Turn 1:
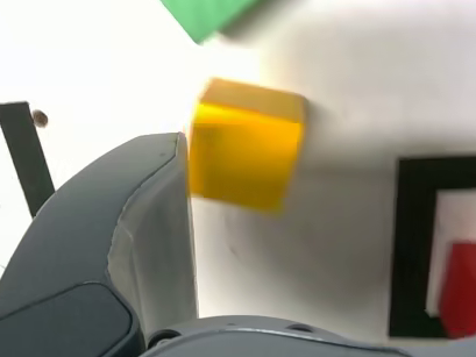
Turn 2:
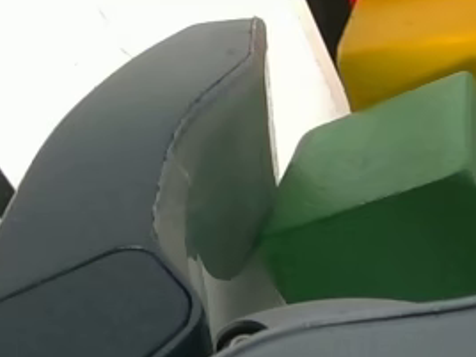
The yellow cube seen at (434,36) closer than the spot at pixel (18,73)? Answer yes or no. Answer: Yes
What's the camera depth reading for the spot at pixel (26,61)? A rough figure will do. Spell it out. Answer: Two hundred eighty-seven millimetres
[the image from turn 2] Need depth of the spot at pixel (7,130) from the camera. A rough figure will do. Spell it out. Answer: Three hundred thirteen millimetres
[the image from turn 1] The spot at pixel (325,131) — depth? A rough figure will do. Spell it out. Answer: Two hundred seven millimetres
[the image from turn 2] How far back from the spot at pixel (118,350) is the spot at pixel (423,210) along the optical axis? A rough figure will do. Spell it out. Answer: Forty-five millimetres
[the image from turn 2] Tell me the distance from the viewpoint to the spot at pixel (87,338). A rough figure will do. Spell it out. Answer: Sixty-nine millimetres
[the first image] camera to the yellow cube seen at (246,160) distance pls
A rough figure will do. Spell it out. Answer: One hundred seventy-three millimetres
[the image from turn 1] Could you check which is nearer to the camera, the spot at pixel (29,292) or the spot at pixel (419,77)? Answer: The spot at pixel (29,292)
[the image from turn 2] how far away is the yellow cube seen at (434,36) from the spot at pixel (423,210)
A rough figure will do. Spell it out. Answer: Fifty-six millimetres
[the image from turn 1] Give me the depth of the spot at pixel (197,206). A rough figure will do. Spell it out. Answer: Two hundred thirty-one millimetres
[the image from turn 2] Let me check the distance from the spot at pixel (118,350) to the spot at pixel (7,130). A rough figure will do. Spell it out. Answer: Two hundred sixty-four millimetres
